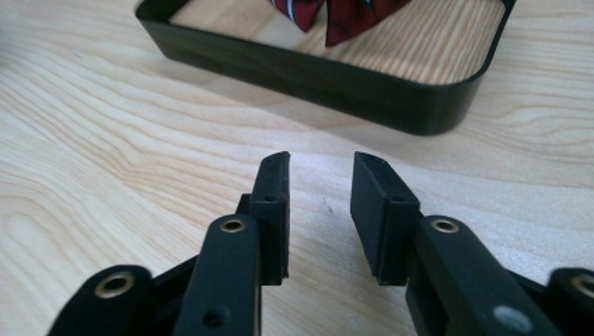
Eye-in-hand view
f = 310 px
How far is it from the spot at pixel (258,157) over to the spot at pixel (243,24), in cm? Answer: 9.7 cm.
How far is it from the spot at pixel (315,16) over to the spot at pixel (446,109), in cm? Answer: 9.4 cm.
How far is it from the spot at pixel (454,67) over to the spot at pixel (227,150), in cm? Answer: 11.4 cm.
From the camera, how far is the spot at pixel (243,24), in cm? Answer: 19.1 cm.
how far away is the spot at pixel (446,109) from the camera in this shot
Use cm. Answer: 11.7 cm.
